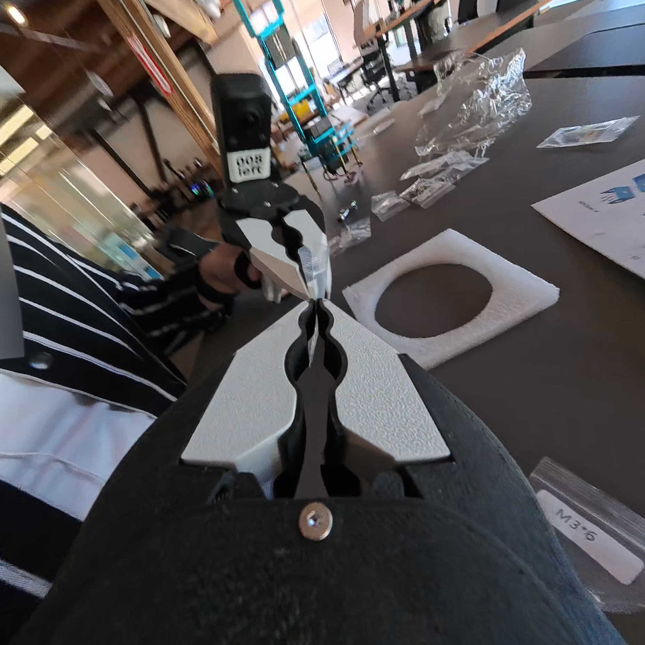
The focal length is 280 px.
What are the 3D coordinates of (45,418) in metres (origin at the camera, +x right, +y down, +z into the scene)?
(-0.200, 0.069, 0.201)

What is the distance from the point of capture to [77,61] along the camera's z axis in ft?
15.226

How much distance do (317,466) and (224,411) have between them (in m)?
0.130

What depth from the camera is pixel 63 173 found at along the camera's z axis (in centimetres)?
294.8

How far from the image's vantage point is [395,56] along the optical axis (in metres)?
4.591

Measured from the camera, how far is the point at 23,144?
290.6 cm

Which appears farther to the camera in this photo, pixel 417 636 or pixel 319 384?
pixel 319 384

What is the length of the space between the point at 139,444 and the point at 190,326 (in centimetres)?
34.4

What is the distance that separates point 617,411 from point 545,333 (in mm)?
53

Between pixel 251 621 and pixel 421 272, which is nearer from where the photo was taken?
pixel 251 621

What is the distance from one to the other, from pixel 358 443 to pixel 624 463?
0.133m

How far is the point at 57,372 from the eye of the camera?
0.217 m

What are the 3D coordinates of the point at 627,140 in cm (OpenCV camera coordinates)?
(26.5, -15.8, 24.7)

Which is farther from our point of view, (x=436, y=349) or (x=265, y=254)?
(x=265, y=254)

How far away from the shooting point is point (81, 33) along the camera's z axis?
14.406ft

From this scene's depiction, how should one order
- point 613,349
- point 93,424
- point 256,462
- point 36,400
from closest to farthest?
point 256,462 < point 613,349 < point 36,400 < point 93,424

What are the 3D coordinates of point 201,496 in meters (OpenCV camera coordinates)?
(-0.025, 0.036, 0.057)

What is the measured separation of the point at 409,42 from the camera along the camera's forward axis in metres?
3.189

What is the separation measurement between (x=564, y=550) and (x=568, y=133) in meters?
0.373

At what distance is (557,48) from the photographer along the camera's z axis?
46.4 cm

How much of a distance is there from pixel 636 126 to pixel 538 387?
0.282m

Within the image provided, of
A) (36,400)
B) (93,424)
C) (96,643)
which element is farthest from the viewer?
(93,424)

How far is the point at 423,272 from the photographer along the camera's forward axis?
0.847ft
